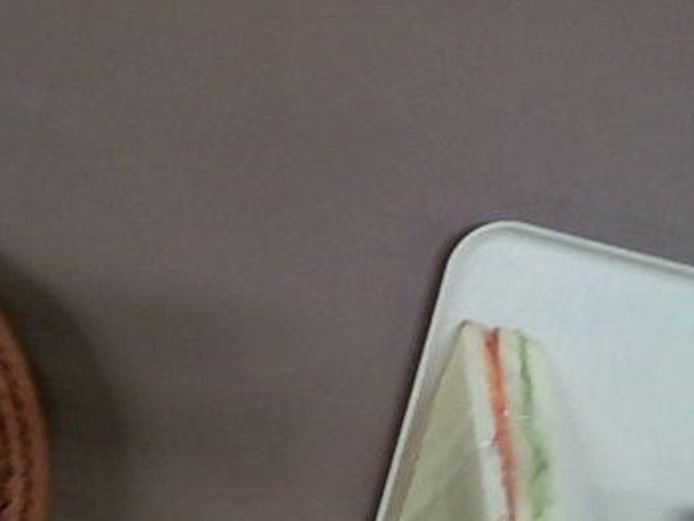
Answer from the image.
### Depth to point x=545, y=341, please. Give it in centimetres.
approximately 45.7 cm

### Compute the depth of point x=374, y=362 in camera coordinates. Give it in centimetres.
approximately 45.5 cm

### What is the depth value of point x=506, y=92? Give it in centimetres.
approximately 46.0 cm

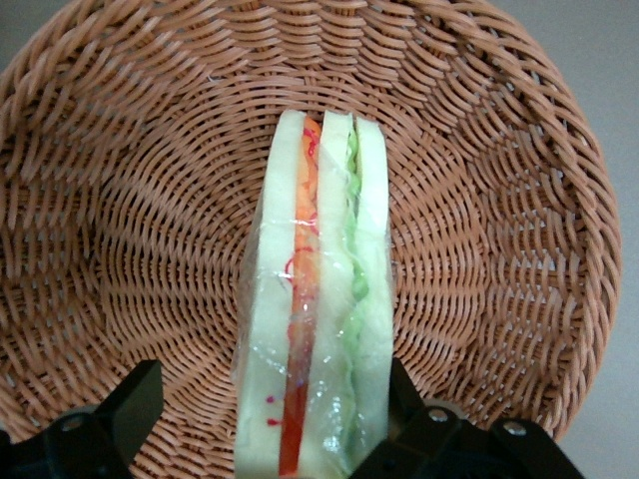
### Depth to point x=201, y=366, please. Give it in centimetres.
approximately 22.3 cm

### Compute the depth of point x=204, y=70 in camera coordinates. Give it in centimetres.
approximately 18.5 cm

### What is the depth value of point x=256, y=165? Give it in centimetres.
approximately 20.0 cm

